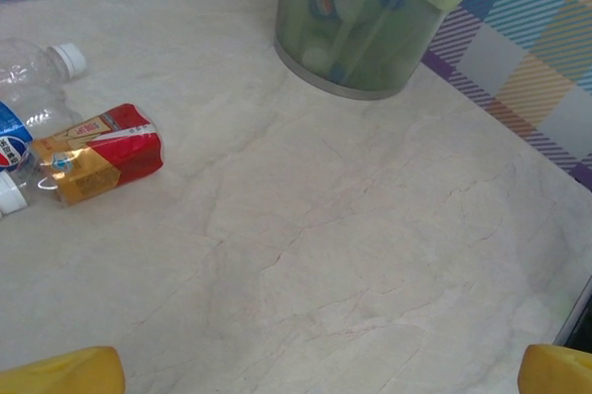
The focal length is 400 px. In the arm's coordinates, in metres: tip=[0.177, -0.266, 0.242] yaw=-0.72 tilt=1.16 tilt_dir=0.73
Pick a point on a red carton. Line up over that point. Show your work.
Red carton: pixel (101, 162)
Where the gripper would land: below the picture
Error right in the picture ≈ -0.137 m
Error up in the picture ≈ 0.210 m
Picture right, in the arm's axes = (cos(yaw), sin(yaw)) = (cos(-0.72), sin(-0.72)) = (0.752, -0.659)
Picture up, in the arm's axes = (-sin(yaw), cos(yaw)) = (0.659, 0.752)
Move = error right × picture right + error up × picture up = -0.137 × (0.752, -0.659) + 0.210 × (0.659, 0.752) = (0.035, 0.248) m
Goal = tip + move = (0.177, -0.266) + (0.035, 0.248) = (0.212, -0.018) m
Distance to move = √(0.035² + 0.248²) = 0.250 m
Lined up already (within 0.02 m)? 0.250 ≥ 0.02, so no
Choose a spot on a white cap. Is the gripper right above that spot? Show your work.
White cap: pixel (74, 59)
Where the gripper would land: below the picture
Error right in the picture ≈ -0.206 m
Error up in the picture ≈ 0.343 m
Picture right, in the arm's axes = (cos(yaw), sin(yaw)) = (cos(-0.72), sin(-0.72)) = (0.752, -0.659)
Picture up, in the arm's axes = (-sin(yaw), cos(yaw)) = (0.659, 0.752)
Move = error right × picture right + error up × picture up = -0.206 × (0.752, -0.659) + 0.343 × (0.659, 0.752) = (0.071, 0.394) m
Goal = tip + move = (0.177, -0.266) + (0.071, 0.394) = (0.248, 0.128) m
Distance to move = √(0.071² + 0.394²) = 0.400 m
Lined up (within 0.02 m)? 0.400 ≥ 0.02, so no
